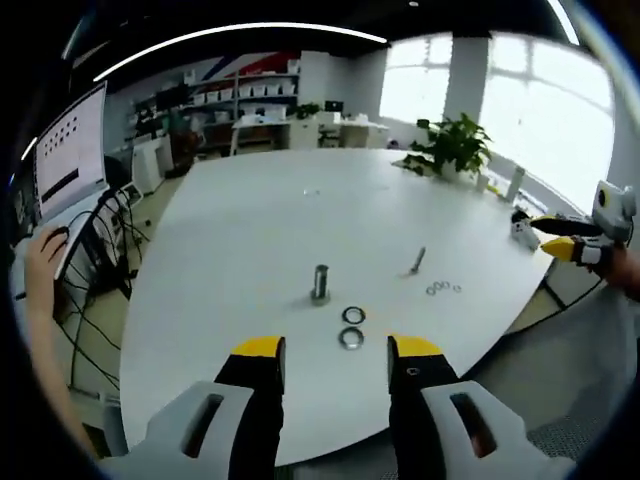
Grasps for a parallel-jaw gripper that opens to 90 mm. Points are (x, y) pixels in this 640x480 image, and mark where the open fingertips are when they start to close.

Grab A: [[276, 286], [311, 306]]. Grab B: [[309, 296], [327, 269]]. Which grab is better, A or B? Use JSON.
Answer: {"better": "B", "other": "misses"}

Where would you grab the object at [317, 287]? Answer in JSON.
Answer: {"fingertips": [[306, 278], [335, 287]]}

